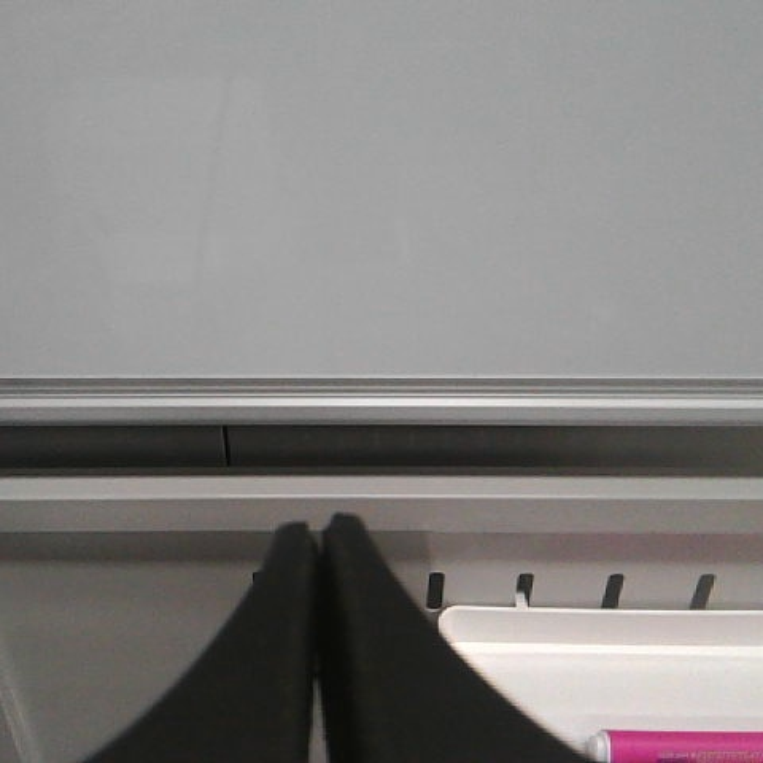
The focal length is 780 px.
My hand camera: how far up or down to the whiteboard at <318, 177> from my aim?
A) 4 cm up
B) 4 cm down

A

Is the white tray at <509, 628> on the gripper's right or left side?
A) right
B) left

A

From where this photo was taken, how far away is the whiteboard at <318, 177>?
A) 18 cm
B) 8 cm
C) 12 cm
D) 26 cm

D

